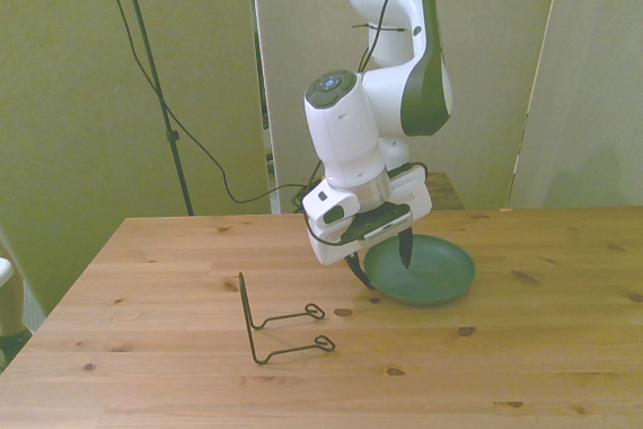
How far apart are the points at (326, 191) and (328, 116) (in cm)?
12.6
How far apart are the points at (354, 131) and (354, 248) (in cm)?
20.9
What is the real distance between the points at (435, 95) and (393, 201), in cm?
16.5
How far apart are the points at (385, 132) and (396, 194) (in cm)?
9.4
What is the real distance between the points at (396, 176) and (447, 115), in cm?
11.3
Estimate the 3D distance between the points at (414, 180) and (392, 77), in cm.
15.1
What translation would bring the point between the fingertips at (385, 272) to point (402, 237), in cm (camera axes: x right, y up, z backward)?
2.1, 6.0, 4.6
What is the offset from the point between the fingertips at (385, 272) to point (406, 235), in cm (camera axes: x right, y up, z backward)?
2.9, 6.4, 4.5
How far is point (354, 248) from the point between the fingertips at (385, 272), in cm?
9.9
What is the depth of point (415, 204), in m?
0.68
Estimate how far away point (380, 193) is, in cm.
61.9
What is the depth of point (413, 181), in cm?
65.8
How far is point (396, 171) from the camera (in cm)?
65.3
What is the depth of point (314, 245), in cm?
65.7
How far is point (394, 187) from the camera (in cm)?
65.3
